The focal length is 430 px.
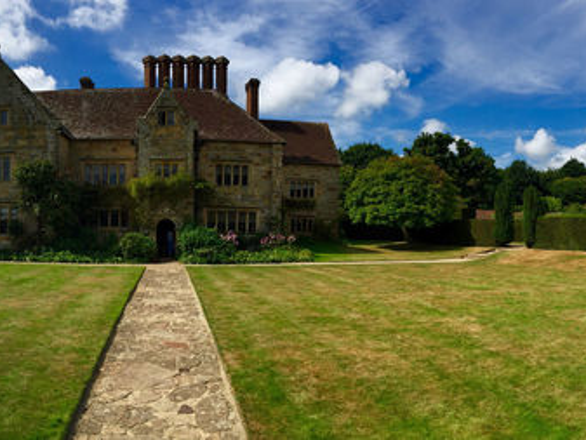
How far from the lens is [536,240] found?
27.9 m

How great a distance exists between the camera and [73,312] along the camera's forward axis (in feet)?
30.2

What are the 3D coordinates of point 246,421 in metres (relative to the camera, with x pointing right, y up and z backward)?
(-0.53, -2.18, -4.60)

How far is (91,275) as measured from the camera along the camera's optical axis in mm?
15554

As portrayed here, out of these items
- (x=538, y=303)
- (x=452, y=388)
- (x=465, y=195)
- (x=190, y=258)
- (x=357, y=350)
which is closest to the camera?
(x=452, y=388)

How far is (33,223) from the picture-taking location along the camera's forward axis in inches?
927

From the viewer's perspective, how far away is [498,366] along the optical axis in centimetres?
655

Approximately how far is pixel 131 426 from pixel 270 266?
1631cm

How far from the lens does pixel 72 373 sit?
567 cm

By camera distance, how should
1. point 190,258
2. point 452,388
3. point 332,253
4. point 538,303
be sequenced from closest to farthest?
point 452,388 < point 538,303 < point 190,258 < point 332,253

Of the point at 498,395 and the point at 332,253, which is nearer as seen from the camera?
the point at 498,395

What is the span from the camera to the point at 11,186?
23.6 m

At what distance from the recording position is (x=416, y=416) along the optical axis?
4.98 meters

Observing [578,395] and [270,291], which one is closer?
[578,395]

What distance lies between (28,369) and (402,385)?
16.8 ft

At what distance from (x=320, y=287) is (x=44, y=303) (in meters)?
7.99

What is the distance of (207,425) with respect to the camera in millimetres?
4699

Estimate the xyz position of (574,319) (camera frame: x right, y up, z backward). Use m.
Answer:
(5.49, -1.96, -9.30)

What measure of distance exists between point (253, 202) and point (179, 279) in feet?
39.5

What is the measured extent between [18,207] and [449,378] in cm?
2547

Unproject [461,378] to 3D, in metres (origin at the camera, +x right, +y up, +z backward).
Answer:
(2.20, -2.11, -6.07)

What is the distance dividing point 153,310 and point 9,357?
170 inches

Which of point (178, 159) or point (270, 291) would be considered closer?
point (270, 291)
